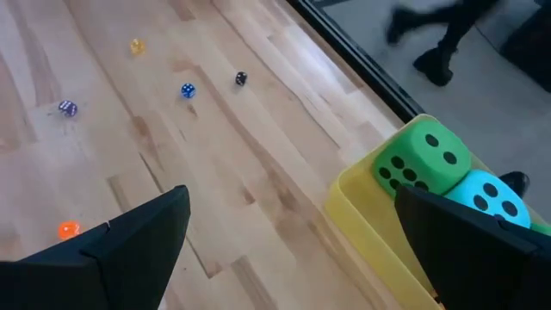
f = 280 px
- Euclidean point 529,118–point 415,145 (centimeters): 223
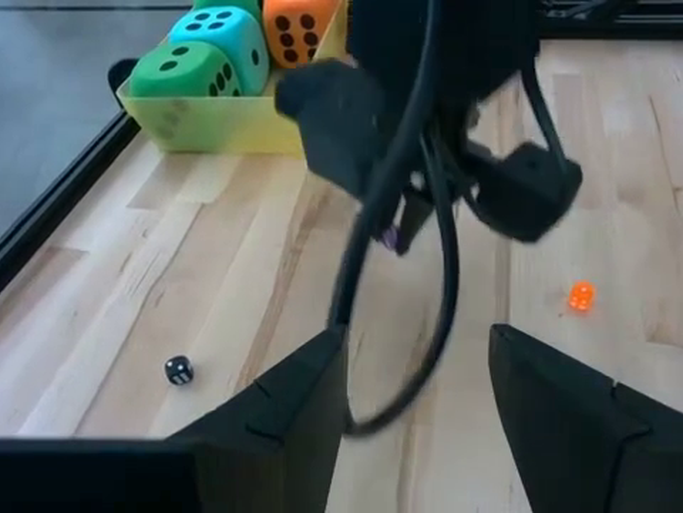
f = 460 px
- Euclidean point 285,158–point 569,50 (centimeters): 36
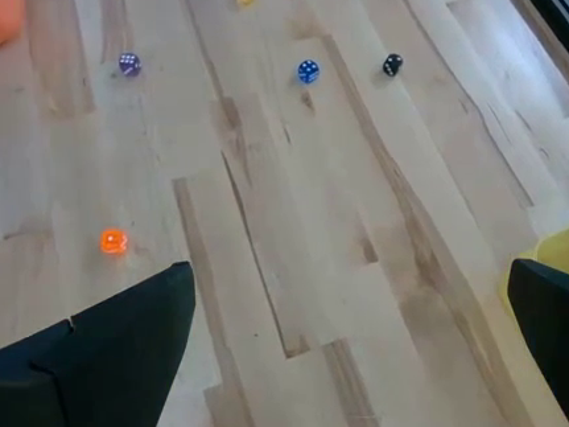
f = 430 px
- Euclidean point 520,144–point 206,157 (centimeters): 27
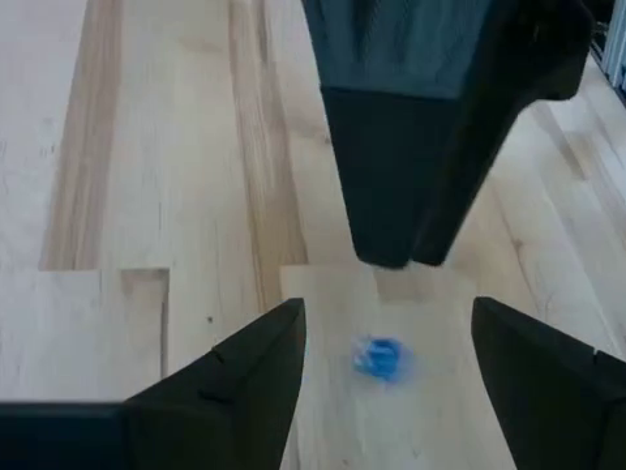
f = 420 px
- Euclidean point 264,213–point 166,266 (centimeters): 5
